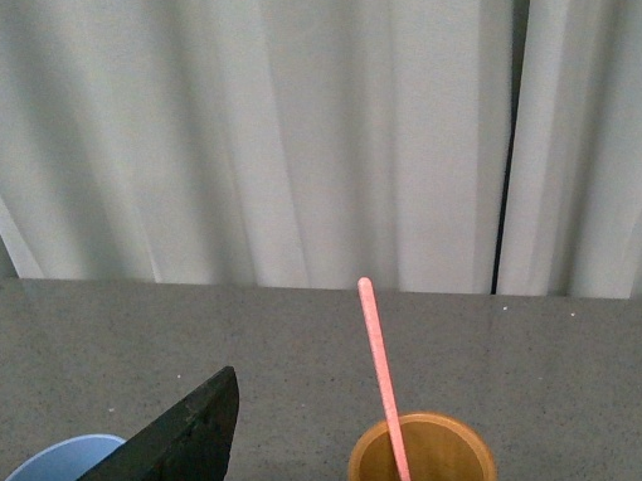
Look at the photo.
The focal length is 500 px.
<question>To aim at the blue cup at 56,467, where should the TCP go, across and up or down? No need to be exact.</question>
<answer>9 in left and 8 in down in the gripper frame.</answer>
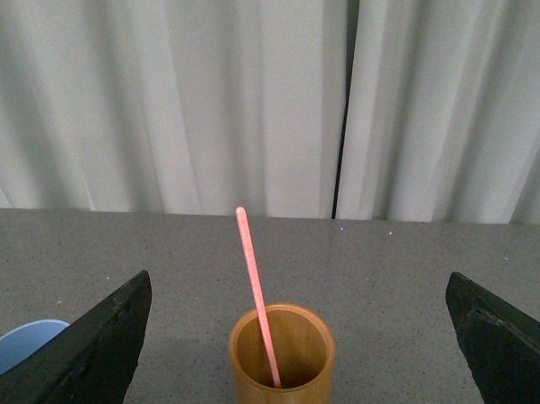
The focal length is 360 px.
<question>To aim at the blue cup at 18,344, where should the TCP go, across and up or down? No need to be exact.</question>
<answer>9 in left and 8 in down in the gripper frame.</answer>
